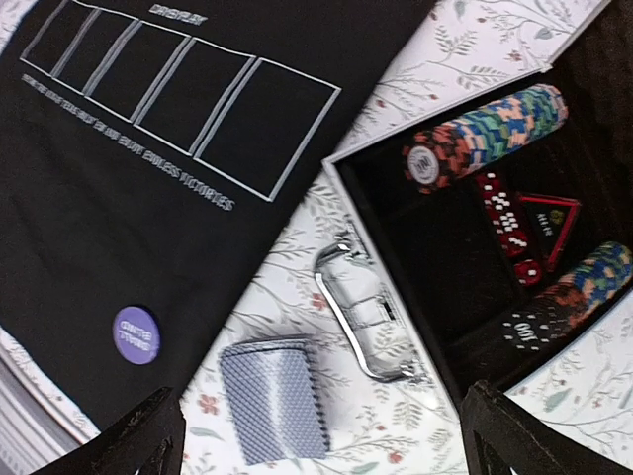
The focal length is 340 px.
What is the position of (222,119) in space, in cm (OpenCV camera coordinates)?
(-7.3, -8.8, 23.9)

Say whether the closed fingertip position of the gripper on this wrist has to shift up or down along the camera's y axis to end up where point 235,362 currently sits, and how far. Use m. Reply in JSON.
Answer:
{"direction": "down", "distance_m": 0.031}

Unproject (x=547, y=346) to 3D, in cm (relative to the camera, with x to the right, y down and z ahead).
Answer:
(16.8, 8.2, 20.0)

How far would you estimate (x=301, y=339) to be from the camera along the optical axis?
0.215 meters

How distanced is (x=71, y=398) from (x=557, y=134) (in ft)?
1.592

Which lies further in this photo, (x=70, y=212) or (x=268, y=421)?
(x=70, y=212)

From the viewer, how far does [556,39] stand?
0.247m

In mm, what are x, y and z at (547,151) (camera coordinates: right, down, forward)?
(190, -69, 230)

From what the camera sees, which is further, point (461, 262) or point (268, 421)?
point (461, 262)

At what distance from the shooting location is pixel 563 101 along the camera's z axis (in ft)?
0.648

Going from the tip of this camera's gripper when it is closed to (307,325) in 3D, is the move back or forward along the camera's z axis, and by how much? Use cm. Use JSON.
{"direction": "forward", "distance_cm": 14.1}

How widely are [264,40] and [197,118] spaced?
0.281ft

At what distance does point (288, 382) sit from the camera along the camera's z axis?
203 mm

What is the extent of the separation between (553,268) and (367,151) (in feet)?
0.549

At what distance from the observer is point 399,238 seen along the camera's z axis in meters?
0.224

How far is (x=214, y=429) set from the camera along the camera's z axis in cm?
23.0

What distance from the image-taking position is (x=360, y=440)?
225 mm

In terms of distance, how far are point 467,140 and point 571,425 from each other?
0.275 m

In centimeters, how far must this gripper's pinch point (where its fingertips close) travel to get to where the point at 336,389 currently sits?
14.9

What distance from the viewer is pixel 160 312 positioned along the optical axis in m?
0.233

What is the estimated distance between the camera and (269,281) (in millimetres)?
238

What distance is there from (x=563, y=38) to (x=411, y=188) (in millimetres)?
260

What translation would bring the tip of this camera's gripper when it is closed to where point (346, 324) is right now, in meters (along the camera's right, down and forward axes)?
(0.018, 0.008, 0.132)

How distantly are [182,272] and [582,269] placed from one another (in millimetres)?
301

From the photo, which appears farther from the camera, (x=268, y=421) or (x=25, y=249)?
(x=25, y=249)
